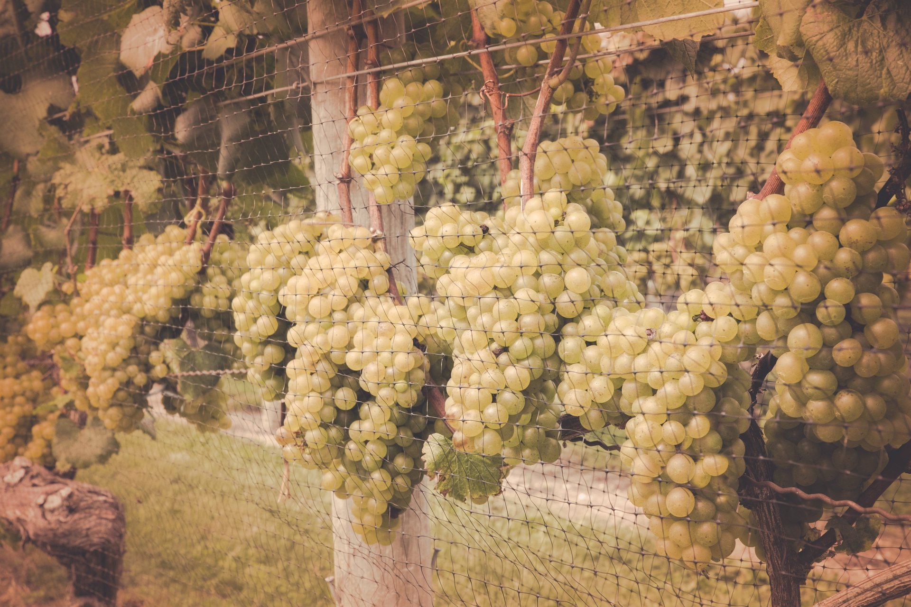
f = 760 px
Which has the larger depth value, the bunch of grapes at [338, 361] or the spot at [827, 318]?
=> The bunch of grapes at [338, 361].
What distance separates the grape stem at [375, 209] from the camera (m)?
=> 0.506 metres.
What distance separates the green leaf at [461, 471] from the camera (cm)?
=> 46.3 centimetres.
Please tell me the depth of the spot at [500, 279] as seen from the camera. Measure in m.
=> 0.418 metres.
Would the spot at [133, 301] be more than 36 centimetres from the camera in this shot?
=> Yes.
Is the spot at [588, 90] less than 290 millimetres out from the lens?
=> No.
